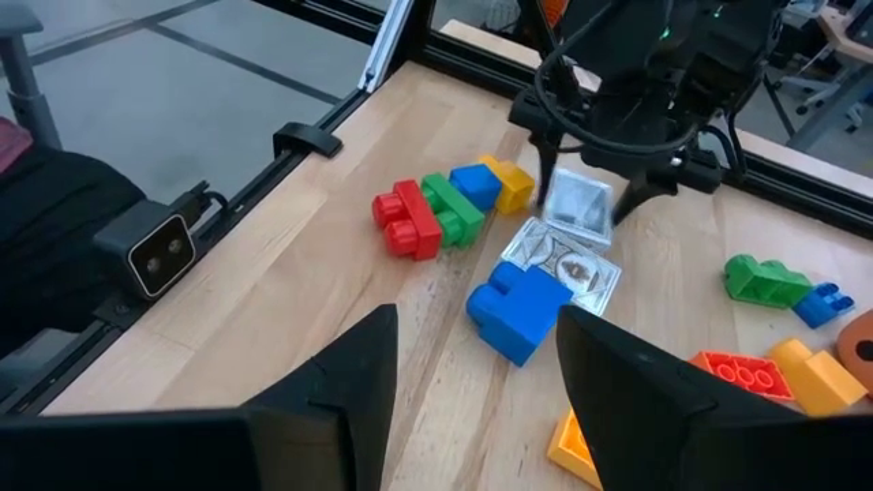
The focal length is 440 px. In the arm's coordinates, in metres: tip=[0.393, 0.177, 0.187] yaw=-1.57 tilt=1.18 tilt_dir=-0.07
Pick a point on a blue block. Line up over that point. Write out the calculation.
Blue block: pixel (519, 313)
Going straight down, the gripper lands: below the image
Gap right in the image ≈ 0.073 m
Gap up in the image ≈ 0.126 m
Image right, in the arm's axes = (cos(yaw), sin(yaw)) = (cos(-1.57), sin(-1.57)) = (0.001, -1.000)
Image up, in the arm's axes = (-sin(yaw), cos(yaw)) = (1.000, 0.001)
Move = gap right × image right + gap up × image up = 0.073 × (0.001, -1.000) + 0.126 × (1.000, 0.001) = (0.126, -0.073) m
New position = tip + move = (0.393, 0.177) + (0.126, -0.073) = (0.519, 0.104) m
Length of the move = √(0.126² + (-0.073)²) = 0.146 m
Lined up already (within 0.02 m)? 0.146 ≥ 0.02, so no
